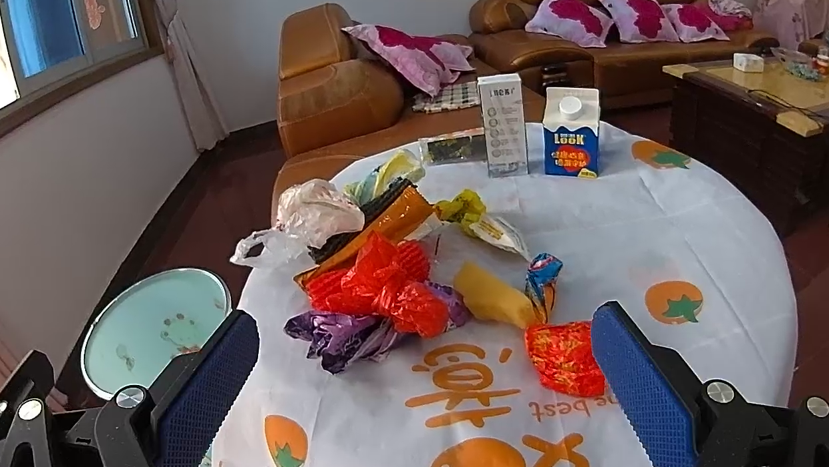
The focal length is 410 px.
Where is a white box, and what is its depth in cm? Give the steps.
Location: (501, 92)
Opposite edges: (483, 127), (524, 122)
Size in the image = √((524 − 483)² + (127 − 122)²) = 41 px
Real size ≈ 5.3 cm
Distance = focal length × real size / size in the image = 410 × 5.3 / 41 = 53.0 cm
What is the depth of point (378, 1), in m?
2.541
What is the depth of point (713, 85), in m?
1.235
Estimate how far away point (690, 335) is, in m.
0.258
